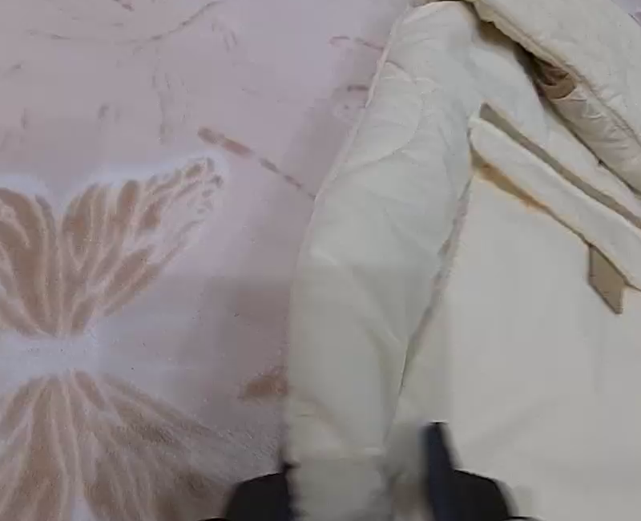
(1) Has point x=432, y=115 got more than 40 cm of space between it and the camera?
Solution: no
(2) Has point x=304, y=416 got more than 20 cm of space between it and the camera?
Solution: no
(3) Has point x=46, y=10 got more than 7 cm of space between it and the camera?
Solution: yes
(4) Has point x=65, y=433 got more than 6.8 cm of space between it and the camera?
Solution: yes
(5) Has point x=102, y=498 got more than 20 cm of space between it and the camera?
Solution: no
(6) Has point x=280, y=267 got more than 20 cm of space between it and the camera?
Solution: no
